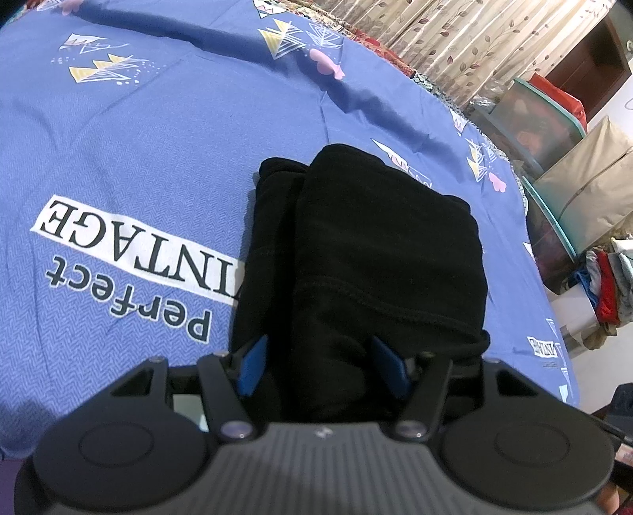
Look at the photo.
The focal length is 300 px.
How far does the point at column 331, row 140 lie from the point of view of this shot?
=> 39.6 centimetres
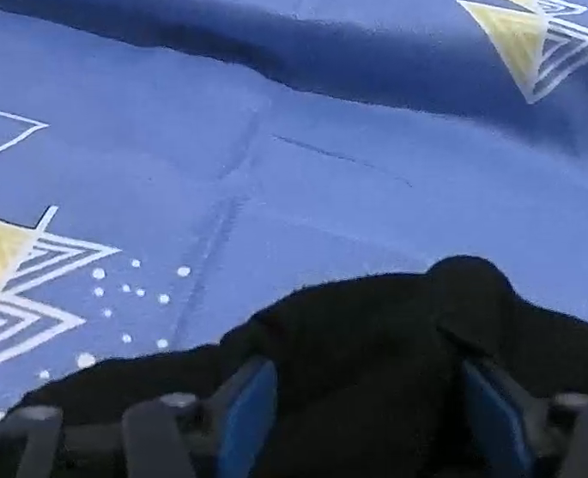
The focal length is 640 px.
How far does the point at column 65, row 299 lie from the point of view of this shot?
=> 21.4 centimetres
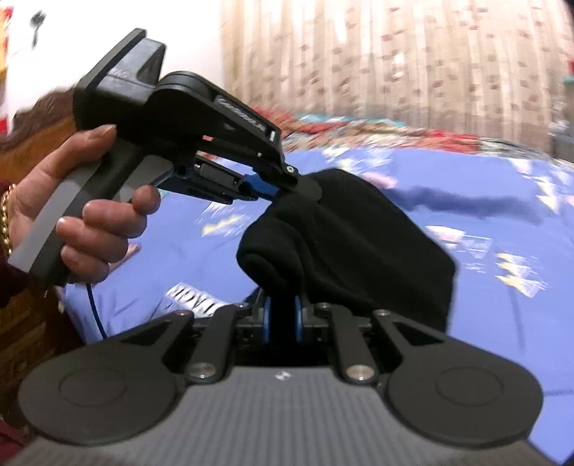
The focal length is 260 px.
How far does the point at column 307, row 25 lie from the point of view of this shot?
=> 118.3 centimetres
